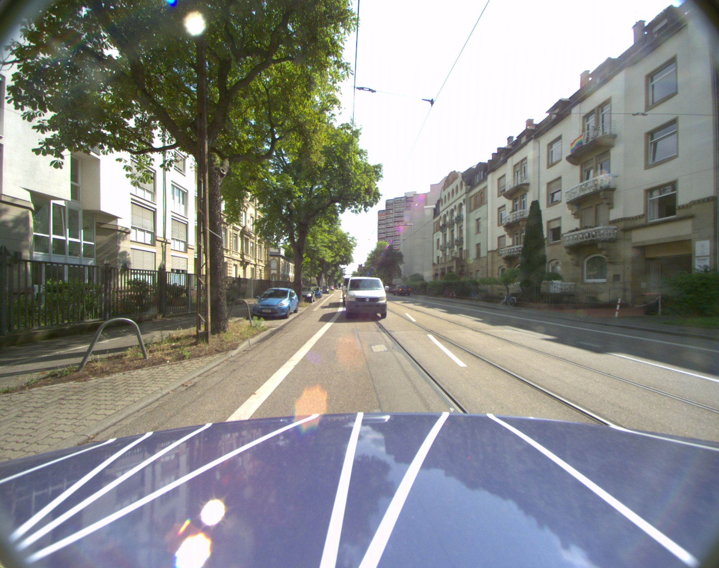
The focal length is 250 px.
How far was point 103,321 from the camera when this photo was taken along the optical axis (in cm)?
808

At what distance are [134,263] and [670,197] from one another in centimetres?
3501

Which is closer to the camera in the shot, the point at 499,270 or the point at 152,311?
the point at 152,311

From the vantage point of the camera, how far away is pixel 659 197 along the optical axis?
16.4 m

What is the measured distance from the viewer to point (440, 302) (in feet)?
84.5

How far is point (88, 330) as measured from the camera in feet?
24.5

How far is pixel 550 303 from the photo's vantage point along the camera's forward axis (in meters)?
17.5

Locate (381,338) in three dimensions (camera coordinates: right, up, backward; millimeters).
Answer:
(634, -1622, -7907)

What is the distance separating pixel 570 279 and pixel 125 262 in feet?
105

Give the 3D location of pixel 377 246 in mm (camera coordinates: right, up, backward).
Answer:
(5318, 12430, -78569)

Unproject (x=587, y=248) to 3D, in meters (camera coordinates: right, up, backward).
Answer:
(16.85, 2.82, -18.79)

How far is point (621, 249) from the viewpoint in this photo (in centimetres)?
1655

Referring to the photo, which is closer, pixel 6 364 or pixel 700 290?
pixel 6 364

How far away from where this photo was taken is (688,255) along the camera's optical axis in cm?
1401

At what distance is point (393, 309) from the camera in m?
17.6

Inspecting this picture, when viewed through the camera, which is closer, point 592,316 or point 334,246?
point 592,316

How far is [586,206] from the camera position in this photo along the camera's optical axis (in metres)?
18.9

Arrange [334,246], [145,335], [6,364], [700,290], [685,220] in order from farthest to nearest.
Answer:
1. [334,246]
2. [685,220]
3. [700,290]
4. [145,335]
5. [6,364]

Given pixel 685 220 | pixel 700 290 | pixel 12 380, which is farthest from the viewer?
pixel 685 220

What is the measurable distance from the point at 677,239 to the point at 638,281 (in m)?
3.23

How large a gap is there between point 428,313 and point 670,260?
53.3 feet

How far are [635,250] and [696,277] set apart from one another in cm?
451

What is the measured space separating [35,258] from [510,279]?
91.6 feet
